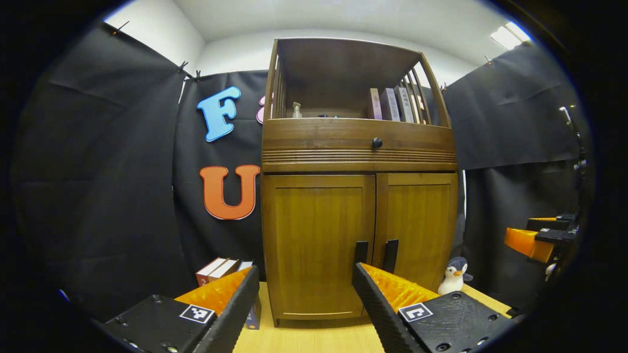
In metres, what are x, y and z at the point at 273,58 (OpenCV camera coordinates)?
(-0.121, -0.411, 0.473)

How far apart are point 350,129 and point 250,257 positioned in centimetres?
79.5

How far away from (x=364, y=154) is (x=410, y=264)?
359 mm

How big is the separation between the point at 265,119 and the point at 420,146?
400 millimetres

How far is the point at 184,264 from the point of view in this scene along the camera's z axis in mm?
666

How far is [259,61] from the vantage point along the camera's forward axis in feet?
3.020

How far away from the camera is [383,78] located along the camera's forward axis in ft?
2.286

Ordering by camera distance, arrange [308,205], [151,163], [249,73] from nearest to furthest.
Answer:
1. [308,205]
2. [151,163]
3. [249,73]

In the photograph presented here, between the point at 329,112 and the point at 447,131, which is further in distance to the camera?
the point at 329,112

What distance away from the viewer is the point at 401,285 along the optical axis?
97 mm

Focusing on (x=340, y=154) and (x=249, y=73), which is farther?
(x=249, y=73)

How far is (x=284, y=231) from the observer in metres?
0.412

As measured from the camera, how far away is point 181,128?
29.93 inches

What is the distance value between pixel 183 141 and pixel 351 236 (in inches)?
34.47

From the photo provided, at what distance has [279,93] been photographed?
0.594 meters

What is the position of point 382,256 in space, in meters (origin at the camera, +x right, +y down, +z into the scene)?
(0.173, 0.226, 0.420)

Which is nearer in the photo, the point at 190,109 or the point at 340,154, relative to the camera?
the point at 340,154

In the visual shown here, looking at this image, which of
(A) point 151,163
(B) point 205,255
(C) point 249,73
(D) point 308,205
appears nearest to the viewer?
(D) point 308,205

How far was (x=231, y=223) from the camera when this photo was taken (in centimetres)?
81.9

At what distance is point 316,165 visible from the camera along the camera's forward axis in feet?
1.391

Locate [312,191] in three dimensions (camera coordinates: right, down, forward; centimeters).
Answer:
(-0.3, 3.7, 42.1)

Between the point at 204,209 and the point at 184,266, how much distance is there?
1.129 feet

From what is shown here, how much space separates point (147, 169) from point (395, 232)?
89.7 centimetres
